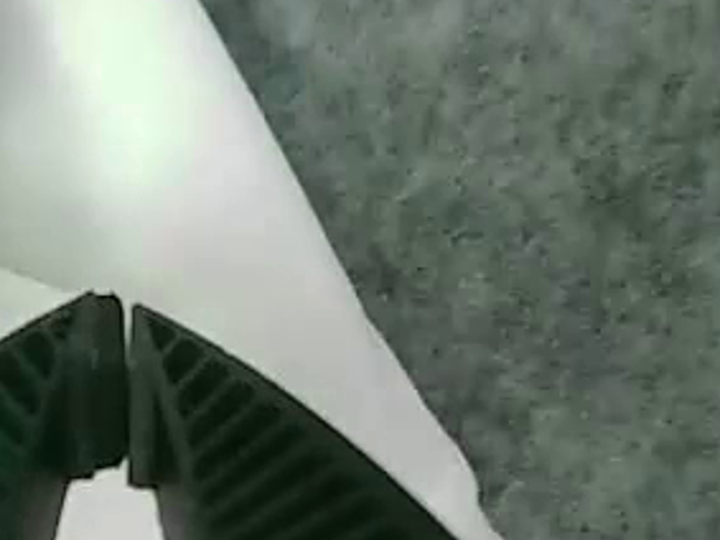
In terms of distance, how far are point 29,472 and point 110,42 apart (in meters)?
0.052

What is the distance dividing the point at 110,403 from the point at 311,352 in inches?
1.30

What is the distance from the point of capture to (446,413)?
169 mm

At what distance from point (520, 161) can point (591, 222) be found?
14 mm

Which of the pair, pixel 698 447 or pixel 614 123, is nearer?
pixel 614 123

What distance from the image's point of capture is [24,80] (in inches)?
4.98

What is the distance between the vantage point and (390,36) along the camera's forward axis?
142 millimetres

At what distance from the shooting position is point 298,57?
141mm

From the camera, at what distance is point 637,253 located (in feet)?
0.534

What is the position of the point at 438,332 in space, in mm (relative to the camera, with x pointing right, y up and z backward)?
(11, -8, -162)

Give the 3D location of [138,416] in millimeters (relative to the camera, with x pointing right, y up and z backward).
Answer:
(-23, -15, -121)

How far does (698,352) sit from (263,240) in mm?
68

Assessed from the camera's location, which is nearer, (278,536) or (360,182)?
(278,536)

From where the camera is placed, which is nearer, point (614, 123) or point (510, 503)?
point (614, 123)

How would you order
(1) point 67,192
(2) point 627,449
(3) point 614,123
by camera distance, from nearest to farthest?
1. (1) point 67,192
2. (3) point 614,123
3. (2) point 627,449

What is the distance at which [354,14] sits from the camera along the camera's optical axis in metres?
0.139

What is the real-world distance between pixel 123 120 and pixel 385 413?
5.5cm

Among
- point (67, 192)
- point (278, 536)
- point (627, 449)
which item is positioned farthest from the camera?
point (627, 449)

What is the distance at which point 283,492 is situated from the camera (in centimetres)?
10.3

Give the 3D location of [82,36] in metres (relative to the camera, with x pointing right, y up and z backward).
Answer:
(-0.032, 0.027, -0.128)

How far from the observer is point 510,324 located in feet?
0.538

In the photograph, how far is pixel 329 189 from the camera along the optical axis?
14.9 cm
